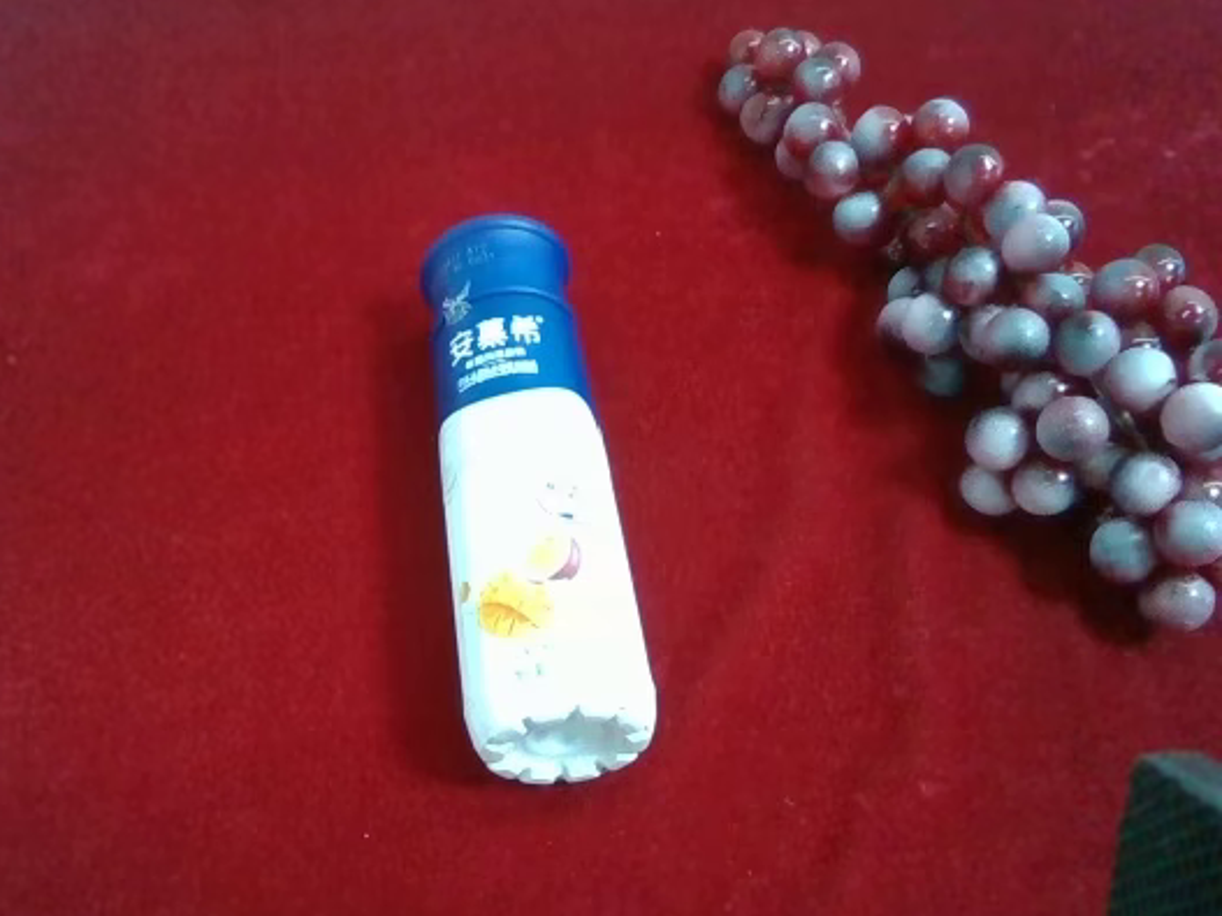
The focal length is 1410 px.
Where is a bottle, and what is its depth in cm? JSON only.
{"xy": [555, 671], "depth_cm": 35.2}
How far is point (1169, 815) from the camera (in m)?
0.110
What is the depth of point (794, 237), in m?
0.498
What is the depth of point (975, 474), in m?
0.421
